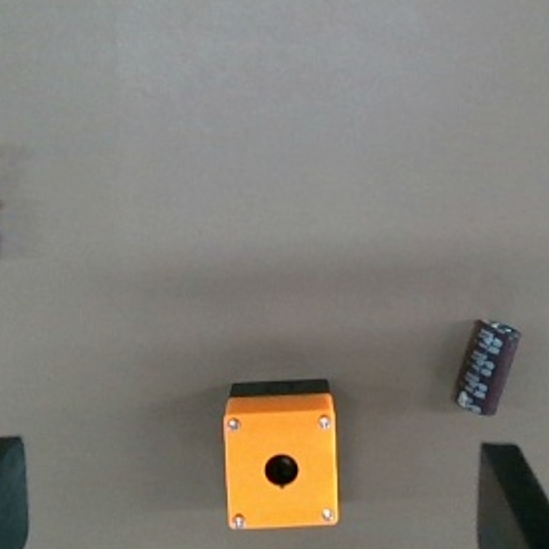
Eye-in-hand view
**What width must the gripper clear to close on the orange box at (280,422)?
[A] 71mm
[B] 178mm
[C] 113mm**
A

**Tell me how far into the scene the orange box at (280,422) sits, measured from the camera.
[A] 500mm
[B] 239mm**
A

